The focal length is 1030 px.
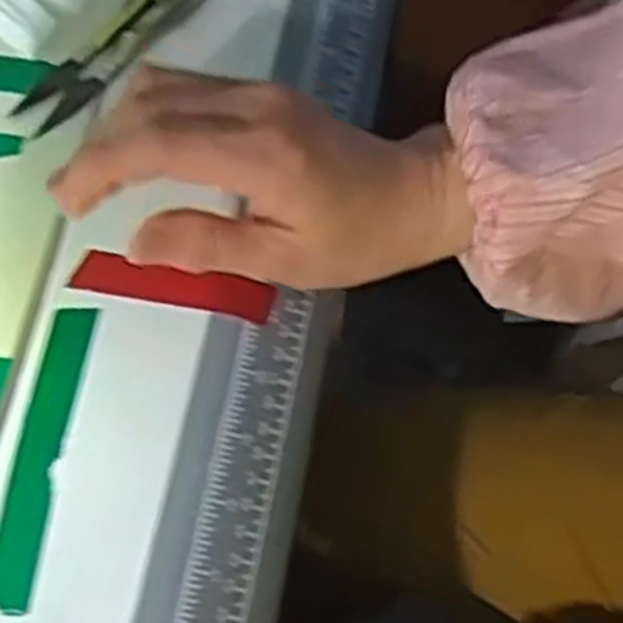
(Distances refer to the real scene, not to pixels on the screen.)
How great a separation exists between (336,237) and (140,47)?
141mm

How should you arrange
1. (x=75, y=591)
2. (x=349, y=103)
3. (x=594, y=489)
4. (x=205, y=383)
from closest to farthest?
(x=75, y=591) → (x=205, y=383) → (x=349, y=103) → (x=594, y=489)

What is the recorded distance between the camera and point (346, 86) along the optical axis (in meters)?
0.454

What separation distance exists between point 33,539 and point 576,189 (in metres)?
0.223

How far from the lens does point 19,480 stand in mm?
367

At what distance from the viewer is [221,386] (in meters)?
0.380

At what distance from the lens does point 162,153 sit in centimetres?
33.7

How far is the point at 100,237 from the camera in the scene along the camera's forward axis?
15.95 inches

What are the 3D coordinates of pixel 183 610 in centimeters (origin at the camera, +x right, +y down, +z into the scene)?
(-4.4, 10.2, 34.6)

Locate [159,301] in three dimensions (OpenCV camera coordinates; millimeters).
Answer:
(-58, -4, 393)

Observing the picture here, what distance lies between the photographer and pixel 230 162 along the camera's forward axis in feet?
1.119

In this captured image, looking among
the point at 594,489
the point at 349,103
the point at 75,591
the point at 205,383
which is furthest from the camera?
the point at 594,489

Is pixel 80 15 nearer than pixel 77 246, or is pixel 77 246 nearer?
pixel 77 246

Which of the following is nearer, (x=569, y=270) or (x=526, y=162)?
(x=526, y=162)

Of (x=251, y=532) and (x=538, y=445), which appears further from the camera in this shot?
(x=538, y=445)

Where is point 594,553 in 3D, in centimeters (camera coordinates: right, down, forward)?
(15.0, 12.8, 53.2)

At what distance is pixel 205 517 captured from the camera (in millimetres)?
359

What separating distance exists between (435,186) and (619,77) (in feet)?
0.261

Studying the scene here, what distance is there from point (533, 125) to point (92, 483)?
0.666 ft

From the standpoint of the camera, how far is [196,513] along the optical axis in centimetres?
35.8

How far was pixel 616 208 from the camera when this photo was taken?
372mm

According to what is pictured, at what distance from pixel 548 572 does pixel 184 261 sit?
0.958ft

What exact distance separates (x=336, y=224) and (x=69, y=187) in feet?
0.296
